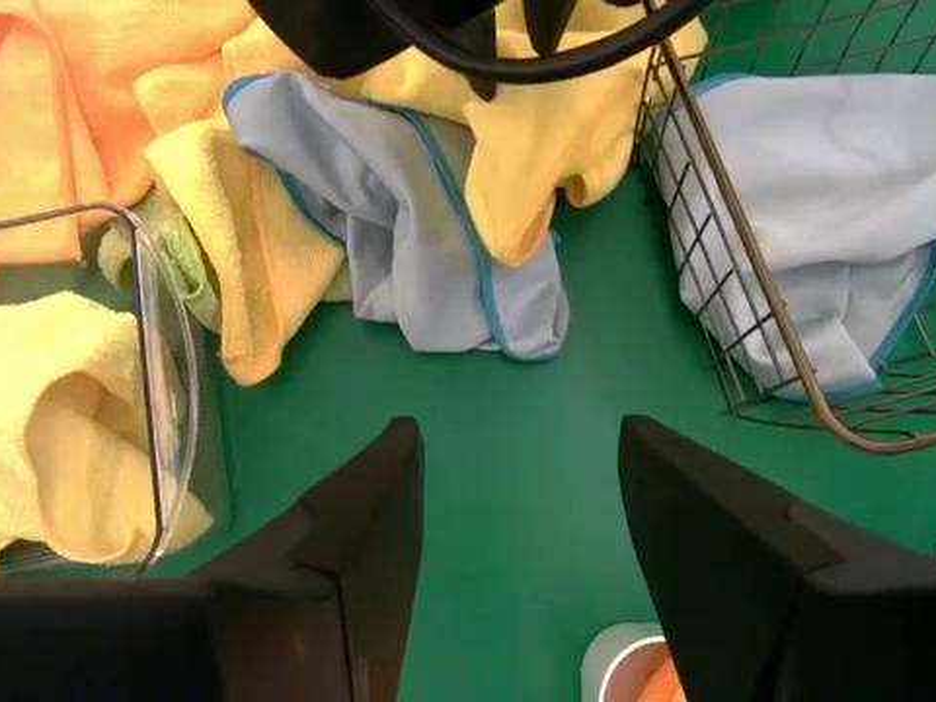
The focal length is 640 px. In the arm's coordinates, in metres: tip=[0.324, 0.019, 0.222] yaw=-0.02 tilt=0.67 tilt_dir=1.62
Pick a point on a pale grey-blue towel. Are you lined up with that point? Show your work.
Pale grey-blue towel: at (870, 178)
Spot straight below the gripper: (503, 525)
Error right in the picture ~ 0.191 m
Error up in the picture ~ 0.169 m
Picture right, in the arm's axes = (cos(yaw), sin(yaw)) = (cos(-0.02), sin(-0.02)) = (1.000, -0.020)
Picture up, in the arm's axes = (-sin(yaw), cos(yaw)) = (0.020, 1.000)
Move = error right * picture right + error up * picture up = 0.191 * (1.000, -0.020) + 0.169 * (0.020, 1.000) = (0.194, 0.165) m
Goal = tip + move = (0.324, 0.019) + (0.194, 0.165) = (0.518, 0.184) m
Distance to move = sqrt(0.194**2 + 0.165**2) = 0.255 m
Lined up (within 0.02 m)? 0.255 >= 0.02, so no
